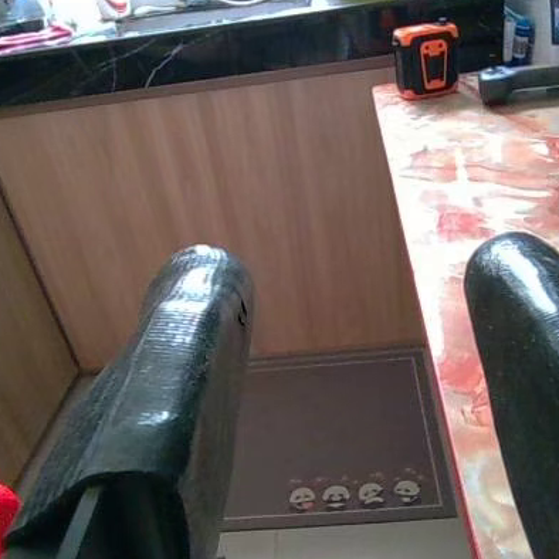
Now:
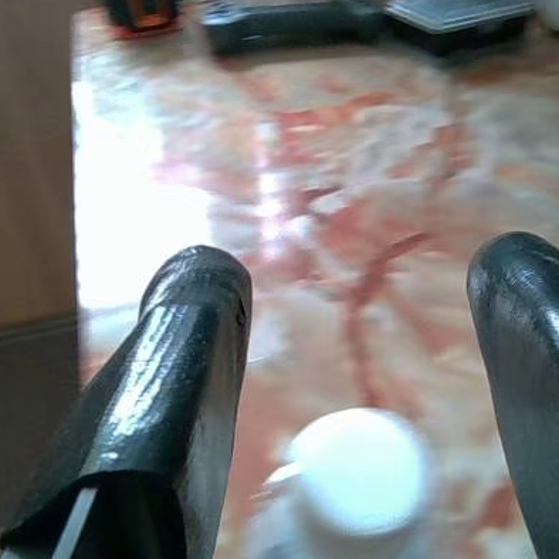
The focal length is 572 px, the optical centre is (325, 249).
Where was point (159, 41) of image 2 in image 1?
[441, 99]
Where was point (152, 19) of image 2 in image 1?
[437, 82]
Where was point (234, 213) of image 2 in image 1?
[515, 195]
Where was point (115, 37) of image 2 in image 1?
[405, 98]
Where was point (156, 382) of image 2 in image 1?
on the gripper
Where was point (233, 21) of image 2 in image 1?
[508, 76]
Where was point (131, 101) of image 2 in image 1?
[423, 134]
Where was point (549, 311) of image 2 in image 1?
on the gripper
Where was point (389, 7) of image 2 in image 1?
out of view
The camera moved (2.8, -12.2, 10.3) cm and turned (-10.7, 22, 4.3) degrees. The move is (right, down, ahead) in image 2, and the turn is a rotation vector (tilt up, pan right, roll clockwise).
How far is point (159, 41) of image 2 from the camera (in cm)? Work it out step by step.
Same point in image 1: (441, 99)
Lens distortion: small
With the camera's turn undone = (441, 99) rotated by (10.7, -22, -4.3) degrees = (202, -24)
Disparity in y = -24 − 41 = -65 px
Pixels from centre = -24 − 249 = -273 px
Depth = (focal length × move down − pixels from centre × move ahead) / disparity = (572 × (-12.2) − (-273) × 10.3) / (-65) = (-6978.4 − (-2811.9)) / (-65) = -4166.5 / (-65) = 64.1 cm
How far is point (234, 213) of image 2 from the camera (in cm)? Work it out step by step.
Same point in image 1: (515, 195)
Lens distortion: small
With the camera's turn undone = (515, 195) rotated by (10.7, -22, -4.3) degrees = (282, 82)
Disparity in y = 82 − 213 = -131 px
Pixels from centre = 82 − 249 = -167 px
Depth = (focal length × move down − pixels from centre × move ahead) / disparity = (572 × (-12.2) − (-167) × 10.3) / (-131) = (-6978.4 − (-1720.1)) / (-131) = -5258.3 / (-131) = 40.1 cm
